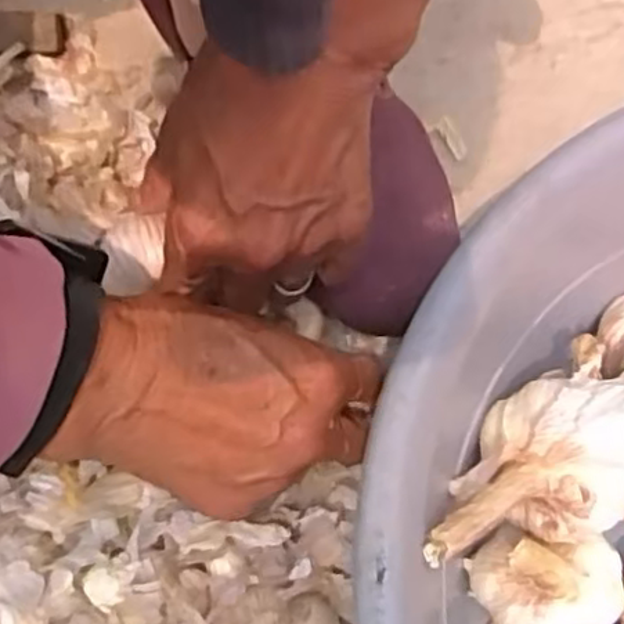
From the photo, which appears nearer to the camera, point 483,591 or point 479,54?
point 483,591

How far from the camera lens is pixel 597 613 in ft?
1.065

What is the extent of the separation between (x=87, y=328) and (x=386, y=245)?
0.490 feet

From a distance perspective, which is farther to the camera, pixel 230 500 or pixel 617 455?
pixel 230 500

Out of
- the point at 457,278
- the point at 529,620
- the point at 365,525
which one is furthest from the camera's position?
the point at 529,620

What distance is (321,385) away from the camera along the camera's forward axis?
33.0 cm

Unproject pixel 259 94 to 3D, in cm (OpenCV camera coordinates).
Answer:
(-1.8, -7.4, 31.1)

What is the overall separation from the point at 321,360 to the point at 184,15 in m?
0.158

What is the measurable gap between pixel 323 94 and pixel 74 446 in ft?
0.482

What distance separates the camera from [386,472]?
0.860 feet

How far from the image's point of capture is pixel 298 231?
33.2 cm

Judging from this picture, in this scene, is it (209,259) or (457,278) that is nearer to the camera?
(457,278)

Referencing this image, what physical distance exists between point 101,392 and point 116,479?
0.095 meters

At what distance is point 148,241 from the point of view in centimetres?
37.0

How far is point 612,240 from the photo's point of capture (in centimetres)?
35.1

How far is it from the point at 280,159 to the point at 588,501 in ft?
0.534

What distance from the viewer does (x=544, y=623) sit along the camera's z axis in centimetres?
32.2

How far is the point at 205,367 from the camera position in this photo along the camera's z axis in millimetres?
311

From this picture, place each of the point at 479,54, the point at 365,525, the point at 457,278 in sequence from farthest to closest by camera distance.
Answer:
the point at 479,54, the point at 457,278, the point at 365,525

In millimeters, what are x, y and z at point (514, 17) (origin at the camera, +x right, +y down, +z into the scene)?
(114, -165, 505)

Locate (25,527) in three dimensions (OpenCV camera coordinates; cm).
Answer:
(-12.0, 9.1, 36.5)

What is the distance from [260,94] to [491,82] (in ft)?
0.705

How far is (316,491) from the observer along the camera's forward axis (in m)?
0.386
